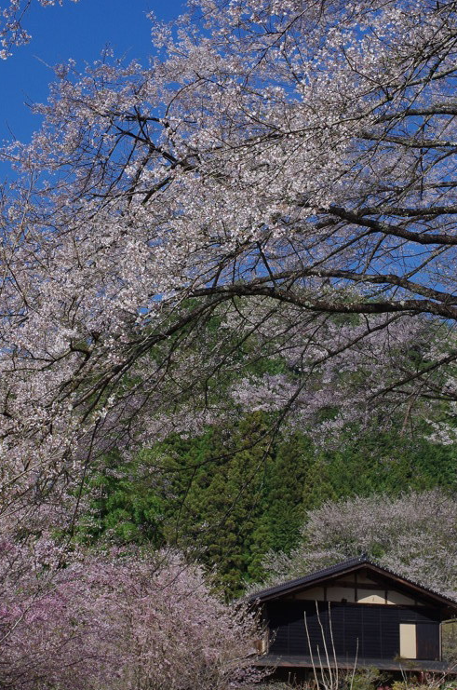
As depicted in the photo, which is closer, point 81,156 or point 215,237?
point 215,237

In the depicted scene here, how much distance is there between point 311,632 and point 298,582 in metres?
2.34

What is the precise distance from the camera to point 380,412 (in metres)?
7.67

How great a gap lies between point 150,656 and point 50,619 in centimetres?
162

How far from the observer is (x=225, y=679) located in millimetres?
14313

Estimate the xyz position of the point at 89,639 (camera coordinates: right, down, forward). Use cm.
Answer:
(-213, 453, 1302)

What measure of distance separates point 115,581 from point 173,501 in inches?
308

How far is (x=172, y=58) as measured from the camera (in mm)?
6549

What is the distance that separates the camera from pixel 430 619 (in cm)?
2425

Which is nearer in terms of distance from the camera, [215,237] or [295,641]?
[215,237]

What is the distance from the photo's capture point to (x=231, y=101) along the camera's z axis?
5325 millimetres

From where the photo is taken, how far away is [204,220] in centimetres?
475

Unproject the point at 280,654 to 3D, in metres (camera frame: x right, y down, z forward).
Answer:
(1.43, 8.48, 23.03)

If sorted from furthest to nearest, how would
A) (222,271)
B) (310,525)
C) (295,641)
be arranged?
(310,525) → (295,641) → (222,271)

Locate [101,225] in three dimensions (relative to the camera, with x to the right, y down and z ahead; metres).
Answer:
(-0.83, -0.78, 5.53)

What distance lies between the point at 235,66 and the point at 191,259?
157 cm

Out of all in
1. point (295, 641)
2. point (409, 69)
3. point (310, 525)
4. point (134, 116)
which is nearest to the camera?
point (409, 69)

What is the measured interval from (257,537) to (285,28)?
87.8 feet

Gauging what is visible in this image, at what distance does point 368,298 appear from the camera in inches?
229

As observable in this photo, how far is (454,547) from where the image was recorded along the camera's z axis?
27368 mm

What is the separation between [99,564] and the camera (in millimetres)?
14505

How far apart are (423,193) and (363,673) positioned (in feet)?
51.9
